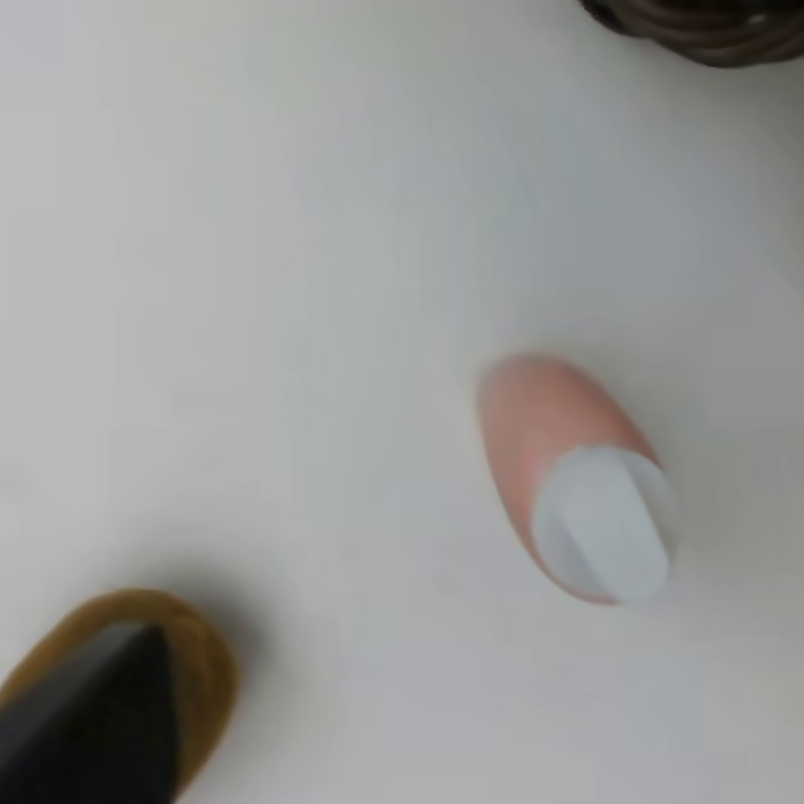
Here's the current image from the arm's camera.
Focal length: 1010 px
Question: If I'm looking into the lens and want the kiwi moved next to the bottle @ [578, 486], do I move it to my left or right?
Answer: Left

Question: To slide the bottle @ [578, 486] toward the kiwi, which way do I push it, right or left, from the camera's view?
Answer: Left

